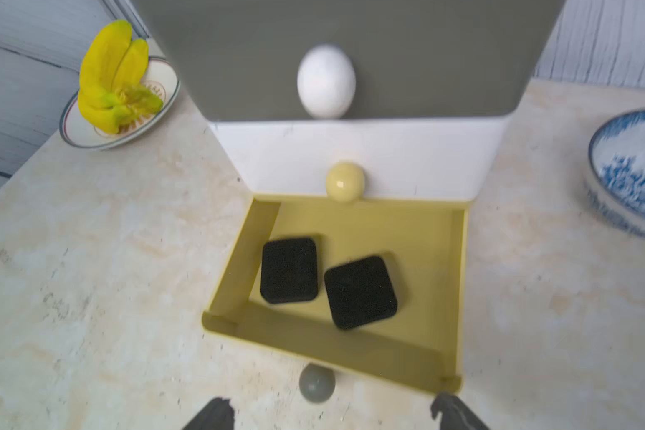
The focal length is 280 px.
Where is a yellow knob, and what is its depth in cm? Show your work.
Position in the image: (346, 175)
Edge pixels: (326, 182), (364, 182)
Apparent size = 364 - 326 = 38 px
Actual size ≈ 2.6 cm
Depth = focal length * actual size / apparent size = 280 * 2.6 / 38 = 19.2 cm
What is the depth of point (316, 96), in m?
0.130
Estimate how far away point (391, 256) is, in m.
0.280
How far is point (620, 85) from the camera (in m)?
0.344
